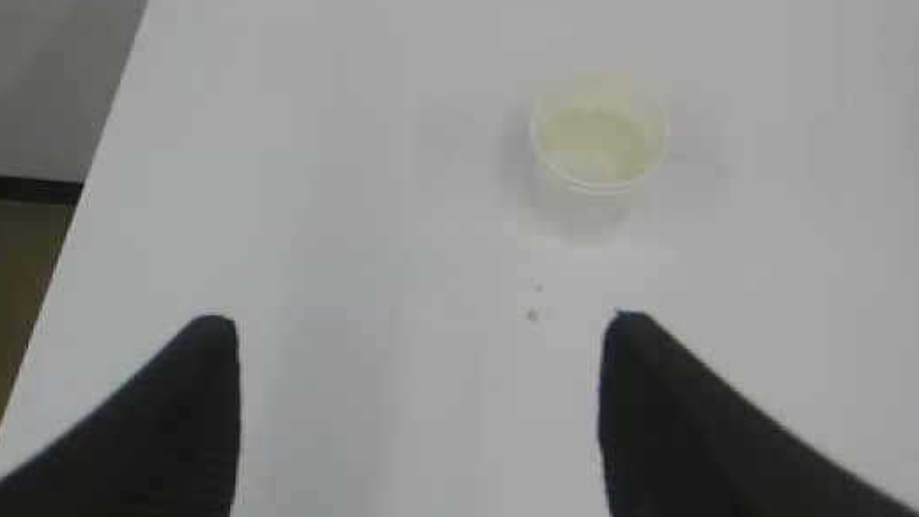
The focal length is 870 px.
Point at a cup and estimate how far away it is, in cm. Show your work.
Position in the image: (599, 126)
Edges: (544, 216), (630, 82)
Size in pixels = sqrt((630 - 544)^2 + (216 - 82)^2) = 159 px
Actual size ≈ 9.0 cm
Distance from the camera = focal length * actual size / size in pixels = 870 * 9.0 / 159 = 49.2 cm
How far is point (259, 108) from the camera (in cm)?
58.5
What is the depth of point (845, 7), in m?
0.60
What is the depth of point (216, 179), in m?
0.56
